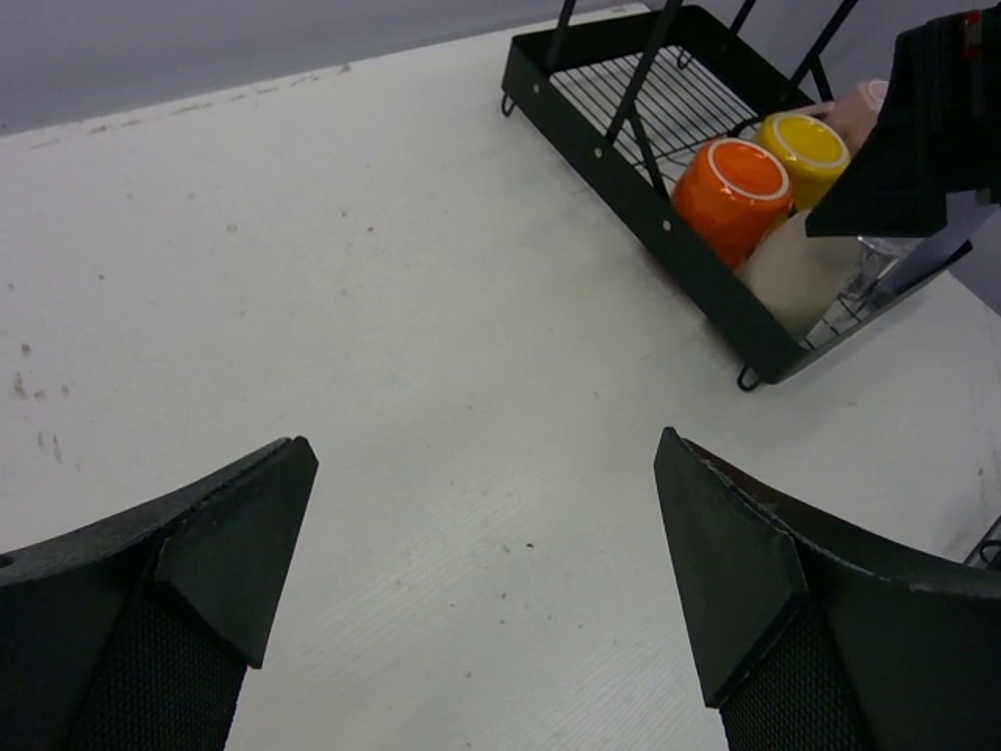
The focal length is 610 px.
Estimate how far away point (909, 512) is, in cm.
48.4
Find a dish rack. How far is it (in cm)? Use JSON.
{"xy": [627, 93], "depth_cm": 48.9}
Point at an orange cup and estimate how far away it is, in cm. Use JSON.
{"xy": [735, 188], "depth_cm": 46.3}
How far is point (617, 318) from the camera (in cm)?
51.8
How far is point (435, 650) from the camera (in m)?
0.358
